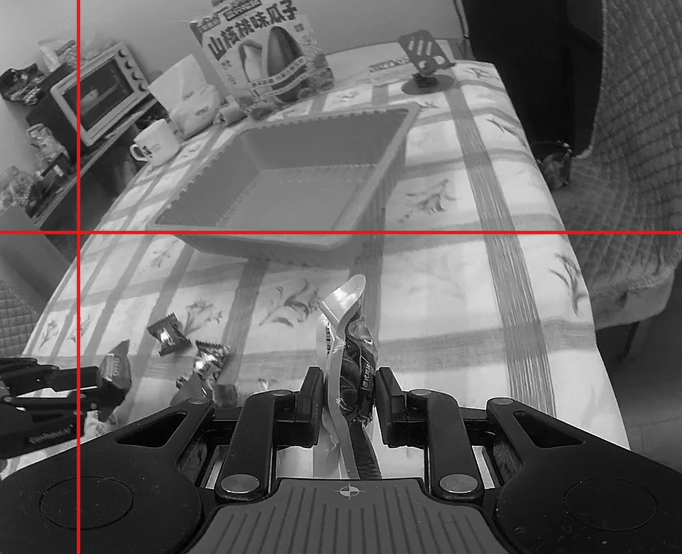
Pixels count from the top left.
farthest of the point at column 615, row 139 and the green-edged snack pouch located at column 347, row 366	the point at column 615, row 139
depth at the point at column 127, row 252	0.523 meters
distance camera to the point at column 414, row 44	0.491 meters
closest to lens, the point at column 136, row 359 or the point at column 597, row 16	the point at column 136, row 359
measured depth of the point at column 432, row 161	0.395 meters
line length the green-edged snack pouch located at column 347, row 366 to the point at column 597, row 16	3.304 meters
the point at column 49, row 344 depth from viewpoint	0.456 meters
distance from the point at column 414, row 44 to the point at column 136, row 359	0.576 meters
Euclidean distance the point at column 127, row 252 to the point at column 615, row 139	1.011 meters
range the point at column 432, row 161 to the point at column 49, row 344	0.618 meters
